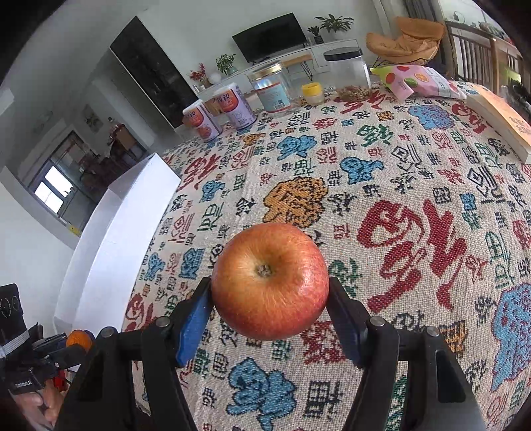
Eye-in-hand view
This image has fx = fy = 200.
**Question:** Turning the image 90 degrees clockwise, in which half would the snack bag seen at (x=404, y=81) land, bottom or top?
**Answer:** bottom

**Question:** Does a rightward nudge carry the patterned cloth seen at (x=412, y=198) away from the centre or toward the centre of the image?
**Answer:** away from the centre

